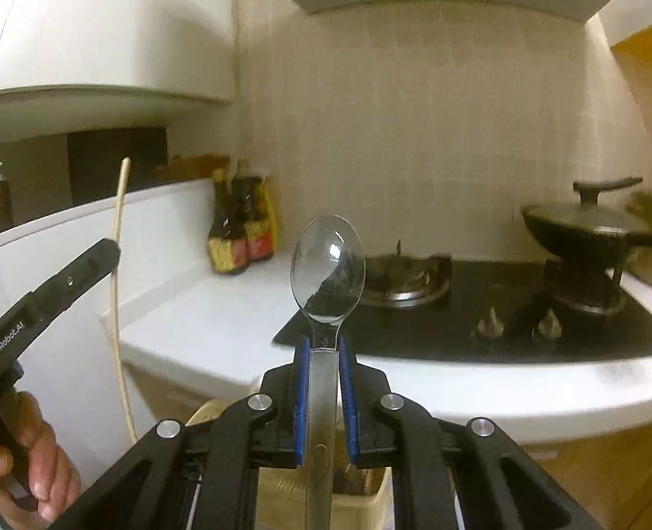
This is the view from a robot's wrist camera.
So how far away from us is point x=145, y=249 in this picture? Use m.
0.554 m.

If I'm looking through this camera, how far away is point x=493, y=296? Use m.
0.479 m.

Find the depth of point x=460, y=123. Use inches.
It's 25.6 in away.

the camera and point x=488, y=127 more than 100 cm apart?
No.

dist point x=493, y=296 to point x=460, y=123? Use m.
Roughly 0.465 m in a straight line.

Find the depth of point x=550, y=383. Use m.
It's 0.253 m away.

